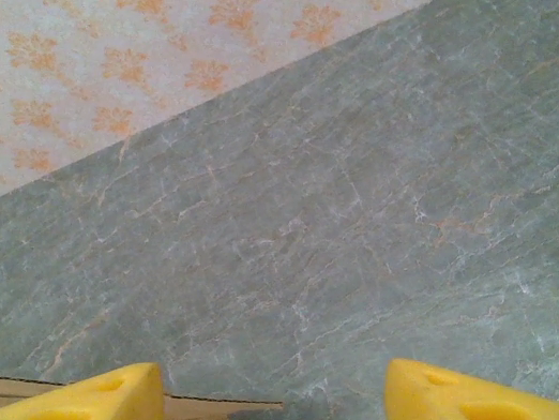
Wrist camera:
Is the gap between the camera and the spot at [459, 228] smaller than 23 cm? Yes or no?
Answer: no
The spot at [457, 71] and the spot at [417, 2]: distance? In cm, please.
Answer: 11 cm
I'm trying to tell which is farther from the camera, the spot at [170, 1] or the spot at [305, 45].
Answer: the spot at [305, 45]
